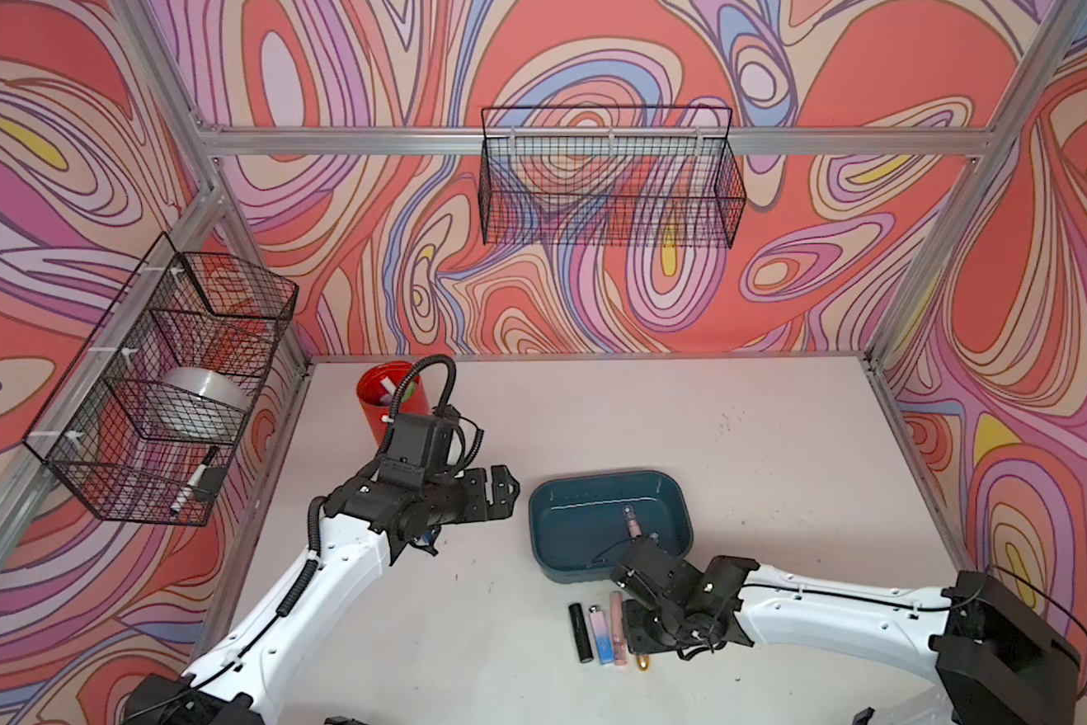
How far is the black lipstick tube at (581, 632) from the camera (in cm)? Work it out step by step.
Endpoints: (573, 601), (589, 663)
Real size ≈ 8.7 cm
Size in the image = √((589 - 573)² + (663 - 601)²) = 64 px
Focal length ≈ 600 px
Distance = focal length × real size / size in the image = 600 × 8.7 / 64 = 81.6 cm
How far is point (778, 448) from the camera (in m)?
1.107
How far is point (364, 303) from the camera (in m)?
1.167
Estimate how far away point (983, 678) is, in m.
0.425
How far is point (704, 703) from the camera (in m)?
0.822
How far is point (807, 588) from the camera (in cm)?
54.8
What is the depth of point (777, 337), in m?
1.240
